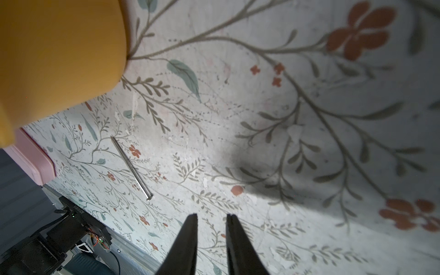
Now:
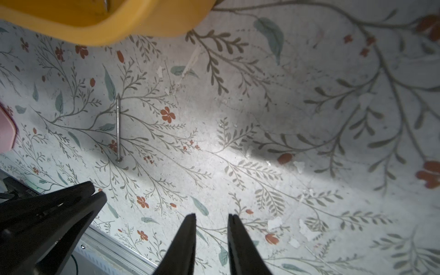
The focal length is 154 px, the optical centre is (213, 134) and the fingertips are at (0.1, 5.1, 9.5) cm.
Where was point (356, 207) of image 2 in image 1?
[323, 241]
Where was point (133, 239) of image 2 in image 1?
[149, 248]
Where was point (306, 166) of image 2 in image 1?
[258, 198]
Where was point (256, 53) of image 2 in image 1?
[179, 93]
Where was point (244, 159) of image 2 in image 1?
[203, 189]
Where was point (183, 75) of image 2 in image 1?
[133, 118]
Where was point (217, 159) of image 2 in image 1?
[183, 188]
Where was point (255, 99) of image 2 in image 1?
[193, 136]
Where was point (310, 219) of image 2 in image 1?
[280, 248]
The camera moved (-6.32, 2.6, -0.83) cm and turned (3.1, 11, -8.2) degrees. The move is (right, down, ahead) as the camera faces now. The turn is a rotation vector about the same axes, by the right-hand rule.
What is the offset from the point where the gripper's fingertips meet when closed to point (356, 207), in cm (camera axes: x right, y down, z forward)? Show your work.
Same point in image 1: (323, 241)
Lens distortion: small
With the camera's turn undone = (323, 241) rotated by (-3.1, -11, 8.2) degrees = (272, 254)
Disparity in x = 272 − 356 = -84 px
Pixels from centre = 272 − 213 = 59 px
Depth = (focal length × move right − pixels from centre × move ahead) / disparity = (154 × (-6.32) − 59 × (-0.83)) / (-84) = (-973.28 − (-48.97)) / (-84) = -924.31 / (-84) = 11.0 cm
Right of the camera ≈ 10.2 cm
Down from the camera ≈ 4.8 cm
Offset = (right, down, depth) − fingertips = (10.2, 4.8, 11.0) − (0.1, 5.1, 9.5) = (10.1, -0.3, 1.5) cm
Between the fingers? no
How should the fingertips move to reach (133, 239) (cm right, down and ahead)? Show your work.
Same point in image 1: (149, 248)
Lens distortion: small
With the camera's turn undone = (149, 248) rotated by (-3.1, -11, 8.2) degrees = (87, 262)
Disparity in x = 87 − 133 = -46 px
Pixels from centre = 87 − 213 = -126 px
Depth = (focal length × move right − pixels from centre × move ahead) / disparity = (154 × (-6.32) − (-126) × (-0.83)) / (-46) = (-973.28 − 104.58) / (-46) = -1077.86 / (-46) = 23.4 cm
Right of the camera ≈ -12.1 cm
Down from the camera ≈ 14.8 cm
Offset = (right, down, depth) − fingertips = (-12.1, 14.8, 23.4) − (0.1, 5.1, 9.5) = (-12.2, 9.7, 13.9) cm
Between the fingers? no
